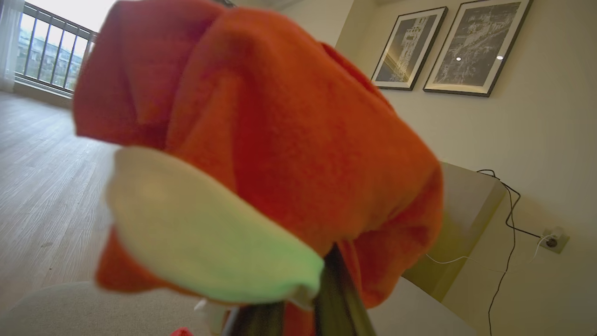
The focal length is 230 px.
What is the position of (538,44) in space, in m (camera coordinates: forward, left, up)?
(1.108, -1.222, 0.629)

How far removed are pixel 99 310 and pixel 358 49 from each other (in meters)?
2.31

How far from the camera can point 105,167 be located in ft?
5.03

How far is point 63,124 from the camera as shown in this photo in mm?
1966

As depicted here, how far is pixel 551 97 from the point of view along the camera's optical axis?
1043 mm

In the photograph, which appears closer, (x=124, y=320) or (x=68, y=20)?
(x=124, y=320)

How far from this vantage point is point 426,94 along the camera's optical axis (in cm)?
152.8

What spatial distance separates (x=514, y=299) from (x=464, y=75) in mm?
1192

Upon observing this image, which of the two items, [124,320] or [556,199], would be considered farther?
[556,199]

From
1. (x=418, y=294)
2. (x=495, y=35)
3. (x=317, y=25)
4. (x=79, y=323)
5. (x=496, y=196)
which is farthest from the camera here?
(x=317, y=25)

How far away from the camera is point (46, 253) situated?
74.6cm

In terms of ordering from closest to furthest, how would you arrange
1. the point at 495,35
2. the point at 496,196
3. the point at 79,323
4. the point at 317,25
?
the point at 79,323 → the point at 496,196 → the point at 495,35 → the point at 317,25

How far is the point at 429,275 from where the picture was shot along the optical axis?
1.02m

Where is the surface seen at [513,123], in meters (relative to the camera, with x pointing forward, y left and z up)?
(1.145, -1.099, 0.228)

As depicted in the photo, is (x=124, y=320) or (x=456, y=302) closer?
(x=124, y=320)

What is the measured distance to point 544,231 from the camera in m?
0.97

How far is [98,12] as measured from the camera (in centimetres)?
245.8

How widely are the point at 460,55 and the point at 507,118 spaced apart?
49.7cm

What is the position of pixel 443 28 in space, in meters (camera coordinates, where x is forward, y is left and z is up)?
(1.500, -0.969, 0.926)

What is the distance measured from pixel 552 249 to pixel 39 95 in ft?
13.86

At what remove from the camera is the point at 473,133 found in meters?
1.28

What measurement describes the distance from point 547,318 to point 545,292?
102mm

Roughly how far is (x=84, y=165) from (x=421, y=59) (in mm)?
2346
